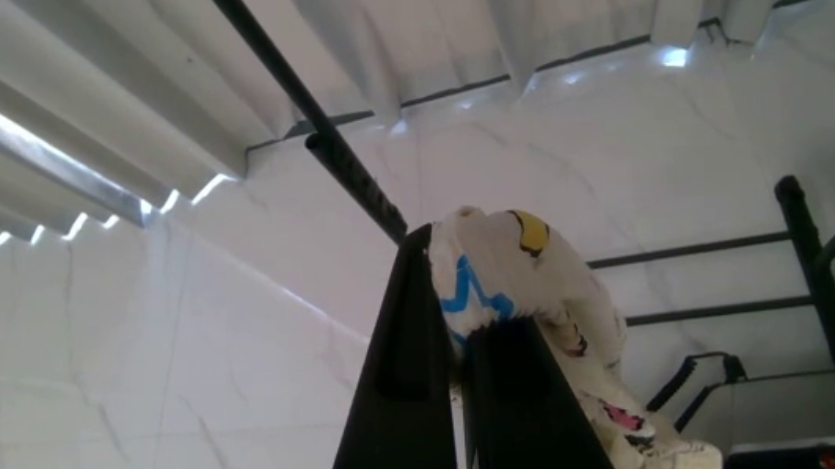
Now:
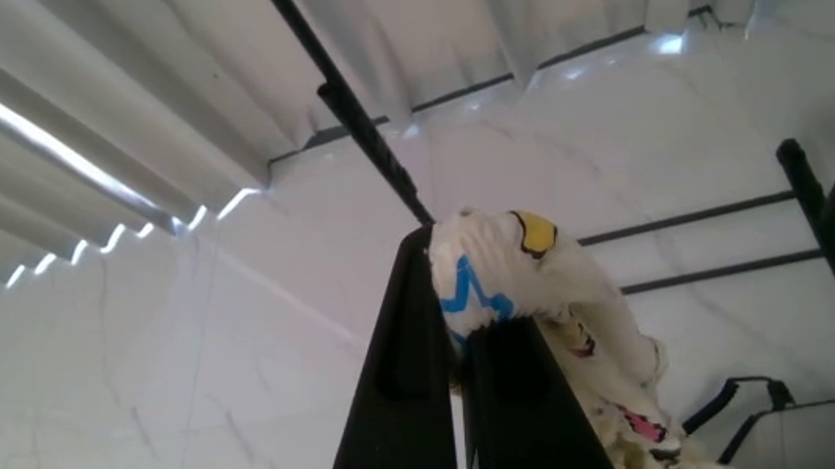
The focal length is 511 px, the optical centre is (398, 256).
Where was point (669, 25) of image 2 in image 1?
[676, 39]
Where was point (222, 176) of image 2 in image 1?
[196, 162]
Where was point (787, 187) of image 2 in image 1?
[782, 227]
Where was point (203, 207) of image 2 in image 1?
[175, 192]
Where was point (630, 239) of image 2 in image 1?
[620, 267]
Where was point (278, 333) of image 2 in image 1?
[254, 338]
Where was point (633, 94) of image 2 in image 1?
[633, 109]
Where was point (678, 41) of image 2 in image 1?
[683, 54]
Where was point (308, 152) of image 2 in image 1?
[288, 142]
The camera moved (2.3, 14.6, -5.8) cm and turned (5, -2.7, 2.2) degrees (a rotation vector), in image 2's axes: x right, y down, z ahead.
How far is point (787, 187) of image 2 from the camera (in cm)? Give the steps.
Same point in image 1: (782, 227)
Lens distortion: small
Without the rotation = (782, 227) rotated by (-5, 2.7, -2.2) degrees = (819, 256)
Shift in y = 256 - 187 = 69 px
Pixels from centre = 256 - 256 = 0 px
Depth = (focal length * move down - pixels from centre * move ahead) / shift = (511 * 14.6 - 0 * (-5.8)) / 69 = (7460.6 - 0) / 69 = 7460.6 / 69 = 108.1 cm
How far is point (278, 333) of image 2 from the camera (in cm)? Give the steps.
Same point in image 1: (254, 338)
Lens distortion: small
Without the rotation = (254, 338) rotated by (-5, 2.7, -2.2) degrees = (281, 388)
Shift in y = 388 - 333 = 55 px
Pixels from centre = 388 - 256 = 132 px
Depth = (focal length * move down - pixels from centre * move ahead) / shift = (511 * 14.6 - 132 * (-5.8)) / 55 = (7460.6 - (-765.6)) / 55 = 8226.2 / 55 = 149.6 cm
